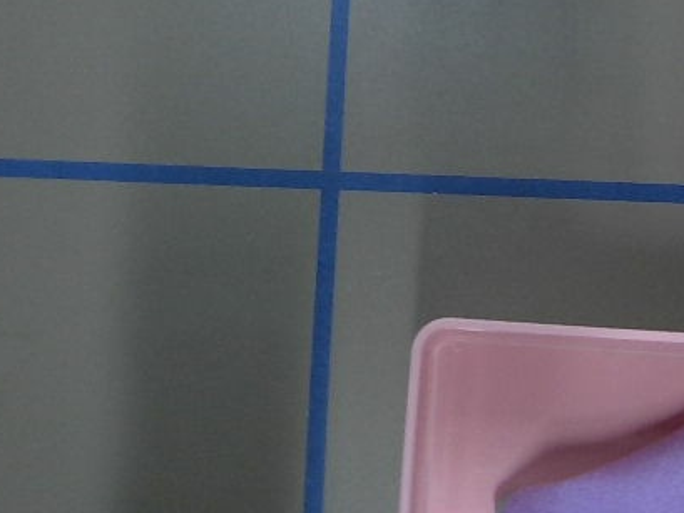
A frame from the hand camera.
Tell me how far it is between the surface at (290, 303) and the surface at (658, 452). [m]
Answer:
About 0.201 m
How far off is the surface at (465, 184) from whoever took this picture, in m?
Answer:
About 0.413 m
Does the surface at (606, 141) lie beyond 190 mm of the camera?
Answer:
Yes
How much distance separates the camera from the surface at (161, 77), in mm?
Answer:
About 434 mm
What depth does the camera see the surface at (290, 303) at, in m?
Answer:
About 0.418 m
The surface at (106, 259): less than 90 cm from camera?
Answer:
Yes
